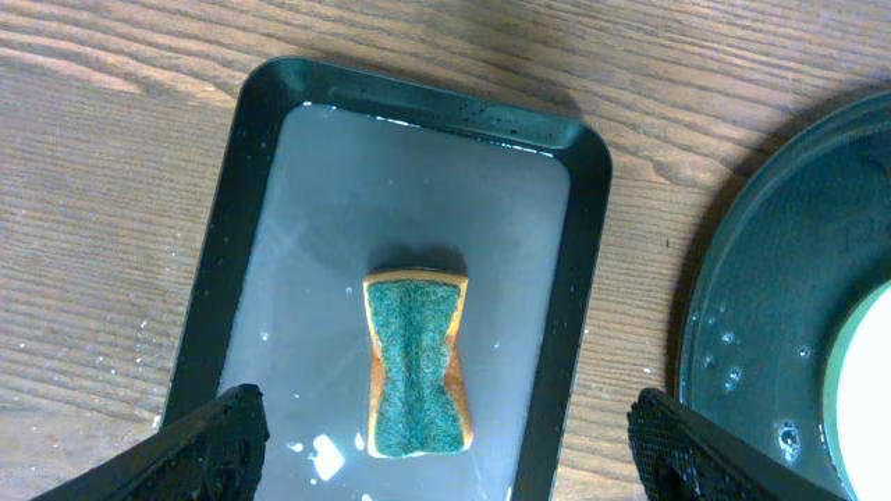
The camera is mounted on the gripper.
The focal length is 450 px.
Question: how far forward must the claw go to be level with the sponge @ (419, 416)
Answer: 95 mm

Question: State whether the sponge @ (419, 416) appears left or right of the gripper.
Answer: left

